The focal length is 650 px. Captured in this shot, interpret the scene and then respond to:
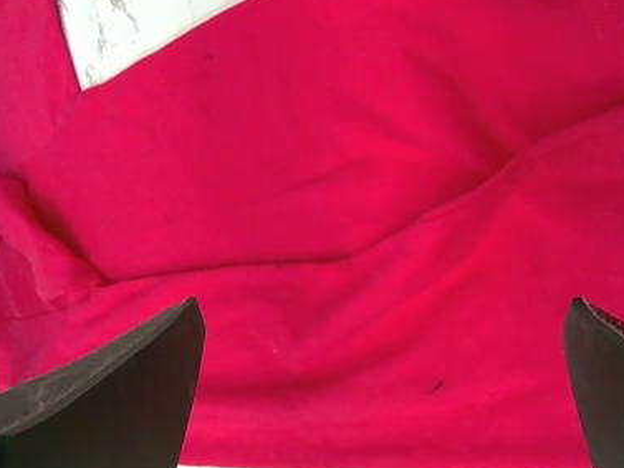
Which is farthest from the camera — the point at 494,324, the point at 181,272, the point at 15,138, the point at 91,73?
the point at 15,138

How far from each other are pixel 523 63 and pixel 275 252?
18.5 cm

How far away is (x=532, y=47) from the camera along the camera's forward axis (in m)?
0.27

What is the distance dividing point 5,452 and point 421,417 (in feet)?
0.95

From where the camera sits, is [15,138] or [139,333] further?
[15,138]

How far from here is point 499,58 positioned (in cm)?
28.0

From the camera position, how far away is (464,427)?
1.071 feet

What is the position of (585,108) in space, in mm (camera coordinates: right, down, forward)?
(115, -53, 260)

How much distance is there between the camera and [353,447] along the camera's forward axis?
37.9 cm

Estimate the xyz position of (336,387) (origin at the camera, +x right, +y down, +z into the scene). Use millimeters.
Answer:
(15, 89, 376)

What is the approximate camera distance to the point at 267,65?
1.225 ft

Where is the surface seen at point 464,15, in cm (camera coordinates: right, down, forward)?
(6.9, -10.0, 28.8)

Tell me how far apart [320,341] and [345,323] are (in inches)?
0.92

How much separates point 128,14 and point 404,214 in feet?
0.83

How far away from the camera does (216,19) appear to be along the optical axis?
1.294ft

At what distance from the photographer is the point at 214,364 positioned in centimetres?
44.0

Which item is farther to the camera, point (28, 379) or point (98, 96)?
point (28, 379)

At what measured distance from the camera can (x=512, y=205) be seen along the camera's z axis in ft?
0.94

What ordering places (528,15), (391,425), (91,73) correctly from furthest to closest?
(91,73) → (391,425) → (528,15)

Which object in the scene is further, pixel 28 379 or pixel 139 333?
pixel 28 379

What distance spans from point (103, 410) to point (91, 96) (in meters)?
0.42

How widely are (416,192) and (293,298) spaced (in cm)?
10.7

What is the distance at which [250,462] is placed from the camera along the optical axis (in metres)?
0.44
